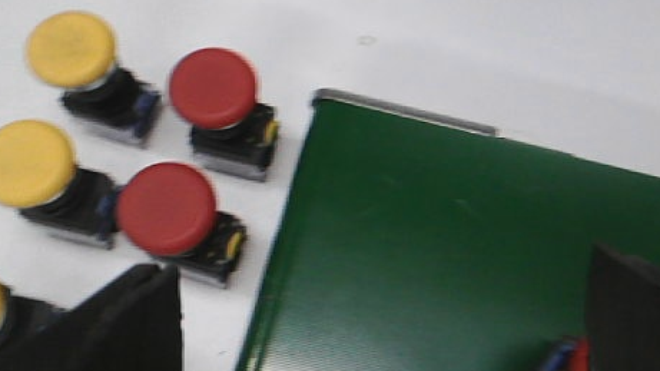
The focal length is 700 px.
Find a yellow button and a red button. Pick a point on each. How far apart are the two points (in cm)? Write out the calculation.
Yellow button: at (25, 166), depth ~ 27.6 cm
Red button: at (212, 82), depth ~ 29.2 cm
Offset across the image ~ 7.7 cm
Depth offset = 29.2 - 27.6 = 1.6 cm
Straight-line distance = sqrt(offset across the image**2 + depth offset**2) = sqrt(7.7**2 + 1.6**2) = 7.9 cm
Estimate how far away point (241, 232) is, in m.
0.313
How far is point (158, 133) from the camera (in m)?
0.361
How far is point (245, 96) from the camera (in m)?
0.290
